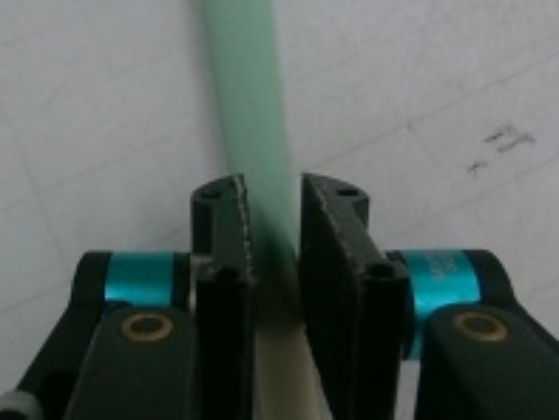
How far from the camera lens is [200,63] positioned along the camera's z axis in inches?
5.18

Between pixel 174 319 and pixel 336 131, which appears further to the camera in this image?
pixel 336 131

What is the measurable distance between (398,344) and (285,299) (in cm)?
2.5

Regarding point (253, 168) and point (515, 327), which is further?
point (253, 168)

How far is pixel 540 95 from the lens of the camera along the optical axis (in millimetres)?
132

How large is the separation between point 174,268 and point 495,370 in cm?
4.1

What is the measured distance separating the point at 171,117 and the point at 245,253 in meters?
0.058

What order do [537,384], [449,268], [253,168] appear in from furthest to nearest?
[253,168], [449,268], [537,384]

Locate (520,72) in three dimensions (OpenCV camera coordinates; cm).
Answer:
(5.0, -2.9, 13.4)

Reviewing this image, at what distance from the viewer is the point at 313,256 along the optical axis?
90mm

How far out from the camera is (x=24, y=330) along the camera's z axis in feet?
0.346

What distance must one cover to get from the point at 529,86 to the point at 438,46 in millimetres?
20

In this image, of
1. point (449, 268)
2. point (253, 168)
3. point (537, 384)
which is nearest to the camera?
point (537, 384)

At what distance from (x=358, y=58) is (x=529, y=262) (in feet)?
0.175

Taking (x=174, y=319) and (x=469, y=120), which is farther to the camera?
(x=469, y=120)

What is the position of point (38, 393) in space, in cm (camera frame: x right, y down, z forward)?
(-2.6, 2.0, 6.5)

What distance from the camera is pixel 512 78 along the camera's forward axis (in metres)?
0.133

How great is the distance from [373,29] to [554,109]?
0.040 metres

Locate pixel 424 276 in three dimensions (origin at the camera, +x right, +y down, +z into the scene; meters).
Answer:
(0.018, 0.008, 0.080)

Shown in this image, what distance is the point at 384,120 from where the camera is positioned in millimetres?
128

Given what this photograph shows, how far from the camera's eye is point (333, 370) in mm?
82

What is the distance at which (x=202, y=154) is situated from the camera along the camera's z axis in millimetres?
122

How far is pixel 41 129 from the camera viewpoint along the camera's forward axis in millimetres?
123
